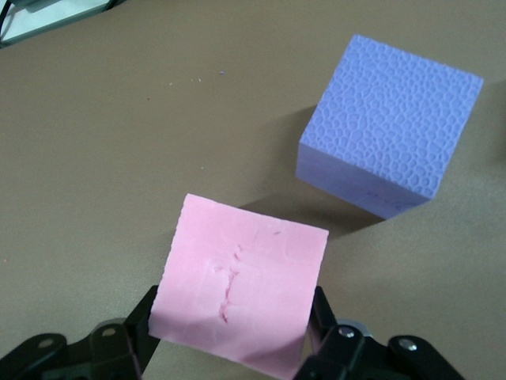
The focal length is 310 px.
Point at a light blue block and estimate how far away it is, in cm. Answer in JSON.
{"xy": [382, 134], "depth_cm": 12.9}
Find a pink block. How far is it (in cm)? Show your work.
Location: (234, 298)
Edges: (165, 268), (310, 306)
Apparent size = sqrt((310 - 165)^2 + (306 - 268)^2) = 150 px
True size ≈ 6.1 cm
Distance = focal length * true size / apparent size = 310 * 6.1 / 150 = 12.6 cm
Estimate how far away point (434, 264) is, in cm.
17.2
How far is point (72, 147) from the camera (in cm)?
21.4
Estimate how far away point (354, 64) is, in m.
0.137
